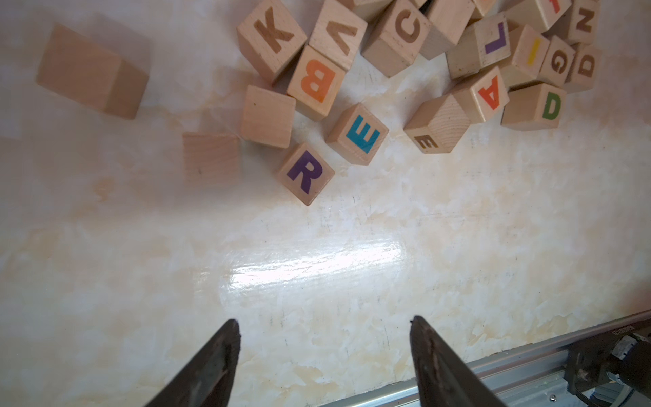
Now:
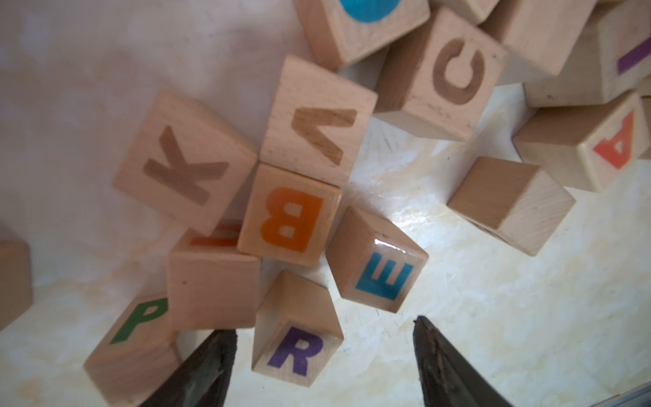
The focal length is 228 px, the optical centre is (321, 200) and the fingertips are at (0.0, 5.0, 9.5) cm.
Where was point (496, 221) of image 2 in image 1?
[427, 121]
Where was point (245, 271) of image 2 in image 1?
[288, 105]
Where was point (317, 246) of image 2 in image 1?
[329, 101]
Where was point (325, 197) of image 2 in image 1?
[337, 72]
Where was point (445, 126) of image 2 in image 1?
[400, 52]
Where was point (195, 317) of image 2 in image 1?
[255, 130]
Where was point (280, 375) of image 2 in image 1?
[292, 188]
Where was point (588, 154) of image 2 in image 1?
[475, 94]
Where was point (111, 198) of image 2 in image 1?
[207, 61]
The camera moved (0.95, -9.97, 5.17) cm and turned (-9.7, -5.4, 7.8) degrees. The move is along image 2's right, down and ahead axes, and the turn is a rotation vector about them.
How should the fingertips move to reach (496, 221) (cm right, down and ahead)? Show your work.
Match in image 1: (427, 121)
Lens distortion: small
With the camera's turn undone = (427, 121) rotated by (9.7, 5.4, -7.8) degrees = (449, 51)
Disparity in y = 51 - 221 = -170 px
Pixels from centre = 51 - 200 = -149 px
Depth = (focal length * move down - pixels from centre * move ahead) / disparity = (228 * (-9.97) - (-149) * 5.17) / (-170) = (-2273.16 - (-770.33)) / (-170) = -1502.83 / (-170) = 8.8 cm
Right of the camera = (x - centre x) * depth / focal length = (496 - 321) * 8.8 / 228 = 6.8 cm
Down from the camera = (y - centre y) * depth / focal length = (221 - 200) * 8.8 / 228 = 0.8 cm
From the fingertips = (right, down, depth) - fingertips = (6.8, 0.8, 8.8) - (0.0, 5.0, 9.5) = (6.8, -4.2, -0.7) cm
Is that point where the fingertips would close? no
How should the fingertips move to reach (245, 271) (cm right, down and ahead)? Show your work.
Match in image 1: (288, 105)
Lens distortion: small
With the camera's turn undone = (288, 105) rotated by (9.7, 5.4, -7.8) degrees = (291, 62)
Disparity in y = 62 - 271 = -209 px
Pixels from centre = 62 - 200 = -138 px
Depth = (focal length * move down - pixels from centre * move ahead) / disparity = (228 * (-9.97) - (-138) * 5.17) / (-209) = (-2273.16 - (-713.46)) / (-209) = -1559.7 / (-209) = 7.5 cm
Right of the camera = (x - centre x) * depth / focal length = (245 - 321) * 7.5 / 228 = -2.5 cm
Down from the camera = (y - centre y) * depth / focal length = (271 - 200) * 7.5 / 228 = 2.3 cm
From the fingertips = (right, down, depth) - fingertips = (-2.5, 2.3, 7.5) - (0.0, 5.0, 9.5) = (-2.5, -2.7, -2.0) cm
Is that point where the fingertips would close? no
